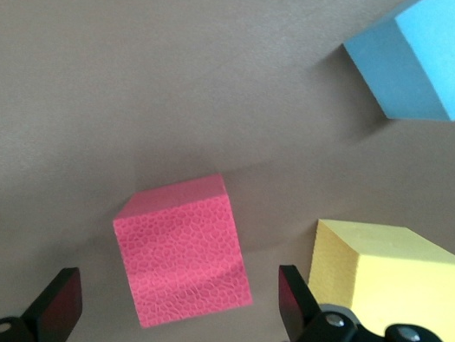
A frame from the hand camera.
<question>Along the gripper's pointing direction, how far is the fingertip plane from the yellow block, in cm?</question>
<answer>around 0.9 centimetres</answer>
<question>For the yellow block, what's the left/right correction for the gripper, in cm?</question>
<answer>right: 10.7 centimetres</answer>
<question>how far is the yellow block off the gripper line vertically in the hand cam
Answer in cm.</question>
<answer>down: 0.6 centimetres</answer>
